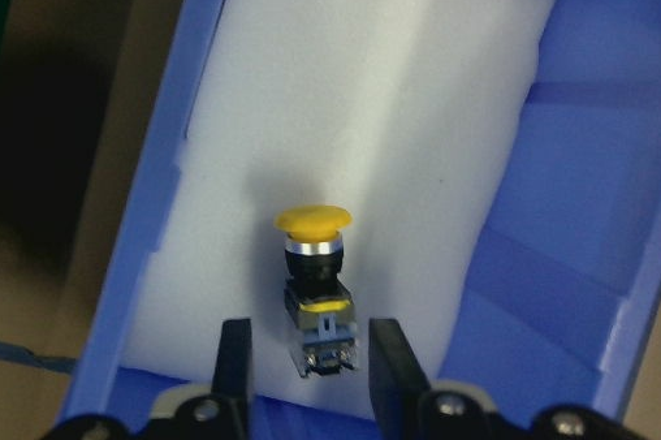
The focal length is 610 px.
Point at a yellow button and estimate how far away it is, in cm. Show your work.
Position in the image: (307, 223)
Endpoints: (275, 223), (349, 223)
Size in pixels = 349 - 275 = 74 px
Physical size ≈ 3.6 cm
Distance from the camera = focal length × physical size / size in pixels = 610 × 3.6 / 74 = 29.7 cm
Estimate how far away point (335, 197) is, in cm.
32.4
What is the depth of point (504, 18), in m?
0.325
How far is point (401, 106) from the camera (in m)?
0.323
